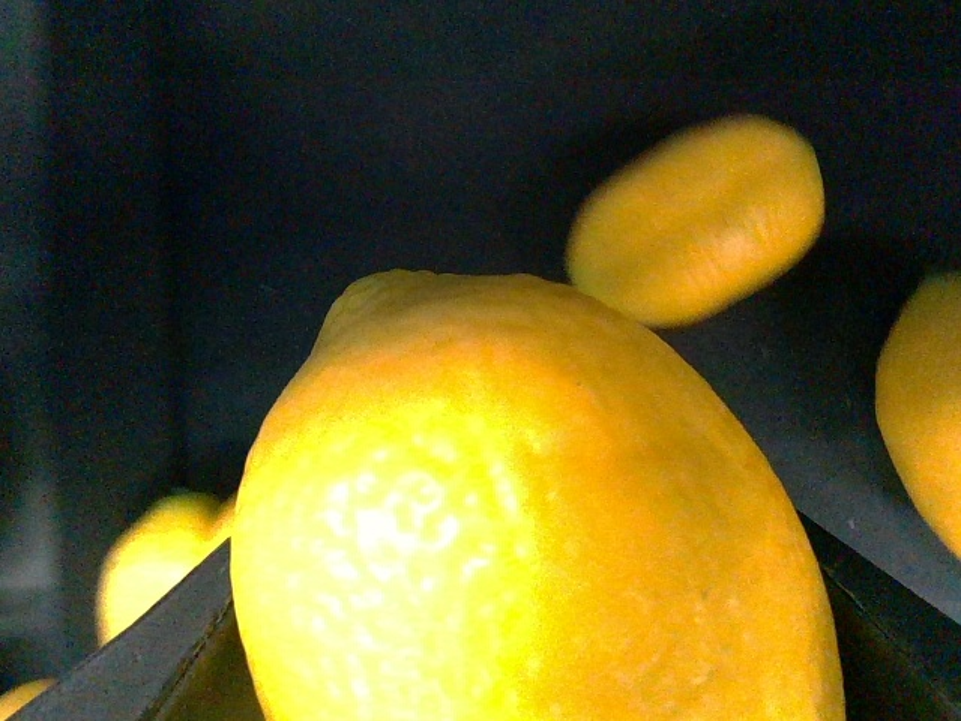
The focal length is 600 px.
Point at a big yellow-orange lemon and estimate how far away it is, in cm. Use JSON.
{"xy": [508, 517], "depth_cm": 5.6}
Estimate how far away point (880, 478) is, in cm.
19.1
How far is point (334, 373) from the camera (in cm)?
6.4
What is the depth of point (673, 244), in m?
0.182
